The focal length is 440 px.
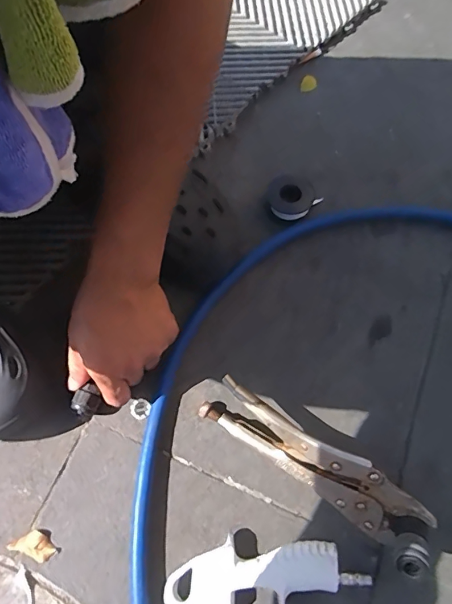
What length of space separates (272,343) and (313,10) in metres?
0.556

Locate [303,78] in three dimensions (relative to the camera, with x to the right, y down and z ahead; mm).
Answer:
(111, -321, 630)

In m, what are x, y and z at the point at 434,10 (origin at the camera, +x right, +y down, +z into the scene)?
(0.336, -0.470, 0.706)

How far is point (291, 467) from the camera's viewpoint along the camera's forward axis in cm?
41.7

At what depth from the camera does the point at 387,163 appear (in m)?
0.584

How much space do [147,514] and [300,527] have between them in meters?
0.144

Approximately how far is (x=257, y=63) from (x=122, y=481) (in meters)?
0.579

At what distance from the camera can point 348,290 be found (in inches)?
19.77

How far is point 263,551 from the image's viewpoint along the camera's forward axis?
408mm

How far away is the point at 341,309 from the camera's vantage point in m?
0.493

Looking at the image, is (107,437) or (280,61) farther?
(280,61)

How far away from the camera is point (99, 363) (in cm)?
38.4

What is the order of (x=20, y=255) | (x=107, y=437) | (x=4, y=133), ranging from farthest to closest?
(x=20, y=255), (x=107, y=437), (x=4, y=133)

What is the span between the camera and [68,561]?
1.322 ft

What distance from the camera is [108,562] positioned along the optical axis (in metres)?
0.404

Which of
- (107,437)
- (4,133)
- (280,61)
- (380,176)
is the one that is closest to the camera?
(4,133)

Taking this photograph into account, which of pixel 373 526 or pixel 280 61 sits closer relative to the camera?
pixel 373 526

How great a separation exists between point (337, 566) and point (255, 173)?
1.423 ft

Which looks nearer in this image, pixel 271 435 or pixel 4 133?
pixel 4 133

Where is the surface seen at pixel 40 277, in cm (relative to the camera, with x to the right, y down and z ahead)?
(-20.9, -2.7, 49.7)

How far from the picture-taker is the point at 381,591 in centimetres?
40.9

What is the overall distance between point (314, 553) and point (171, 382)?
202 mm

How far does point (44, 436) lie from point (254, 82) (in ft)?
1.729
